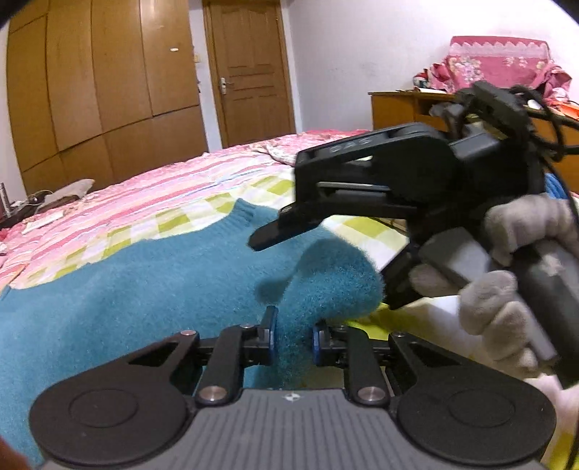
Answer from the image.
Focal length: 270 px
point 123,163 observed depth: 5.8 ft
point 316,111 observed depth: 8.7 ft
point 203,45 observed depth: 6.7 ft
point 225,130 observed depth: 8.5 ft
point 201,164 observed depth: 3.0 ft
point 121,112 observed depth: 5.2 ft
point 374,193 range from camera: 0.5 ft
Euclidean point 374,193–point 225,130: 9.3 ft
